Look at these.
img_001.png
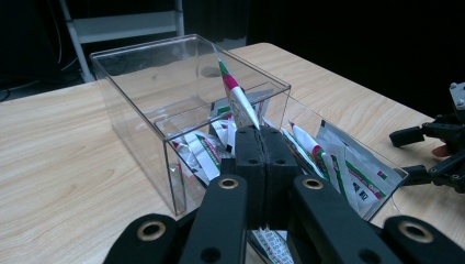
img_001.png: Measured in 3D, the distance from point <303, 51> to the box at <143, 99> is 115.4 cm.
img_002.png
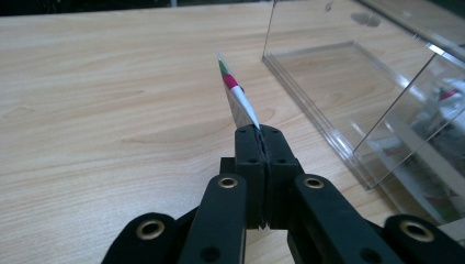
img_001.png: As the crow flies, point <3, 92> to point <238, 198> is 193.0 cm.
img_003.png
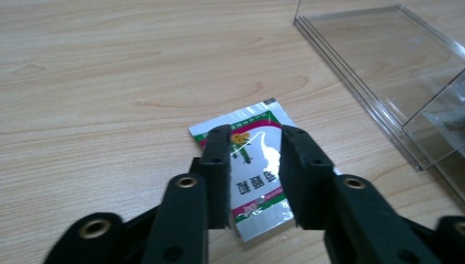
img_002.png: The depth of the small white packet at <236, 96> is 14.8 cm.
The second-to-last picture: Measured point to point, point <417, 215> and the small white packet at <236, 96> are 14.8 cm apart.
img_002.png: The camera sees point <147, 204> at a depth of 16.4 cm.
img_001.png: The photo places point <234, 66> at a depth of 31.6 cm.
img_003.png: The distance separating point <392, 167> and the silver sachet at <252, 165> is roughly 10.0 cm.
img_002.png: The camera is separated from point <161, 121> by 21.1 cm.
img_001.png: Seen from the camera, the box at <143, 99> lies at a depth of 35.9 cm.
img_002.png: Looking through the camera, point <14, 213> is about 15.1 cm away.
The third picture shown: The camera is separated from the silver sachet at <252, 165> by 13.4 cm.
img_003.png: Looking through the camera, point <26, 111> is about 16.3 cm away.
